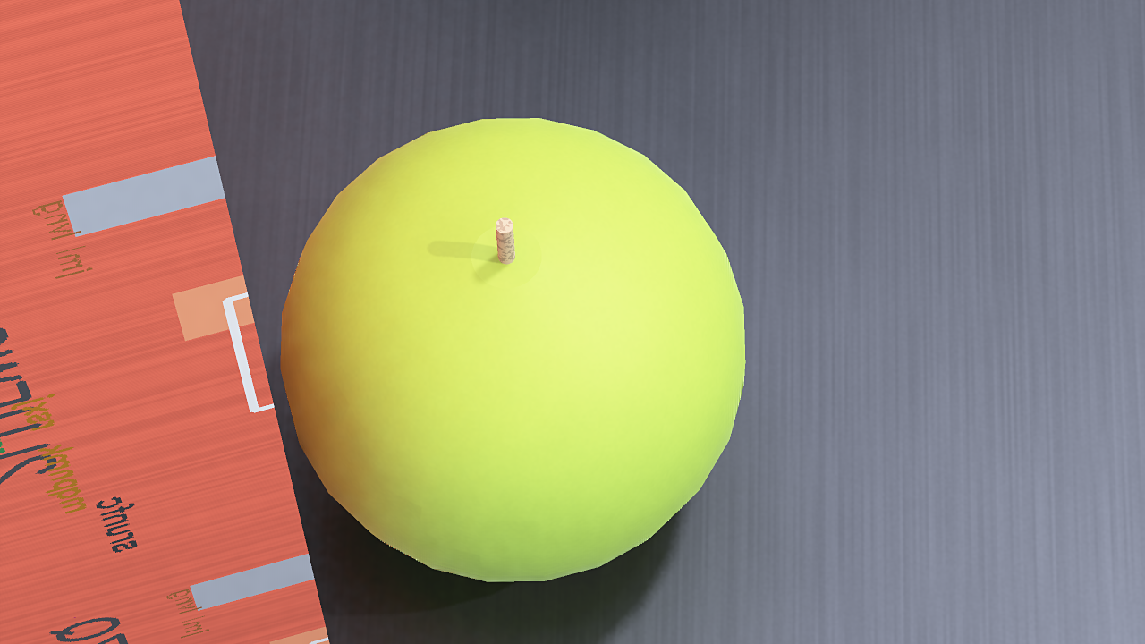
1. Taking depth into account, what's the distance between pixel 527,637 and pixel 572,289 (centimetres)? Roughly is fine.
7 centimetres
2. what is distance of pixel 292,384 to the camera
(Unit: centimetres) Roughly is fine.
53 centimetres
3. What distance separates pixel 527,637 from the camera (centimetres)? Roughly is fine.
55 centimetres
